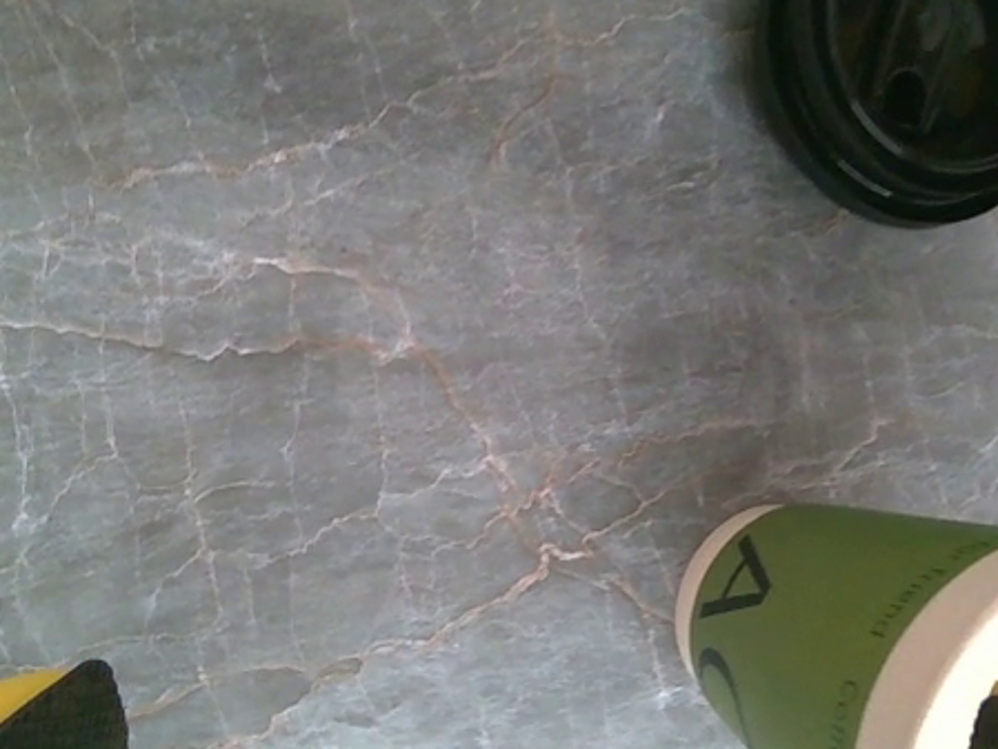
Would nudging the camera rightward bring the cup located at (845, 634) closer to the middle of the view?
Yes

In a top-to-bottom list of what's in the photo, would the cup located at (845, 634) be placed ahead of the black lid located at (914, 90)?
No

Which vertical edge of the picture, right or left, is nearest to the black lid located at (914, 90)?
Right

